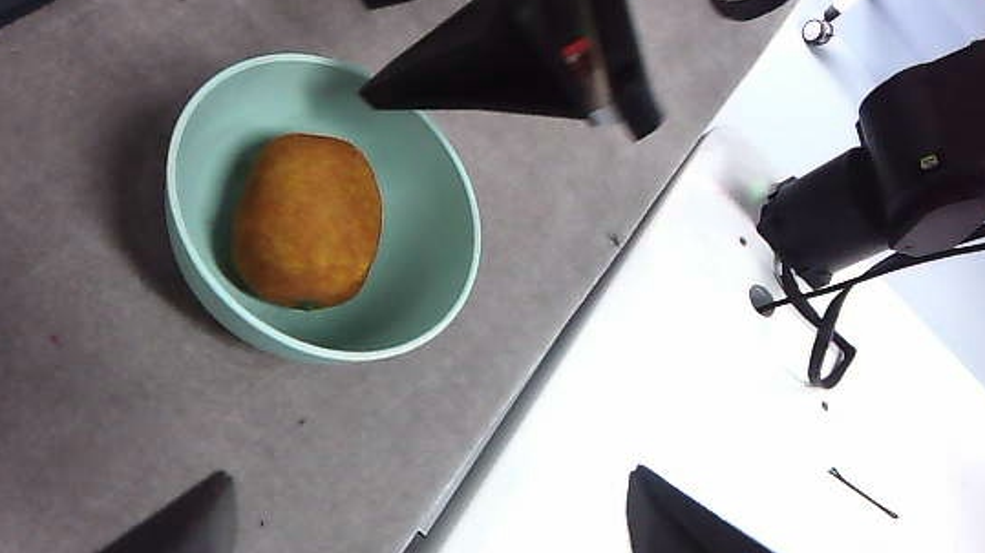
> To get the tool pointing straight at the bowl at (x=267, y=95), which way do I go and by how much in m?
left 0.066 m, up 0.030 m
> Looking at the image, does the fuzzy brown-yellow kiwi sit to the right of the end effector? Yes or no?
no
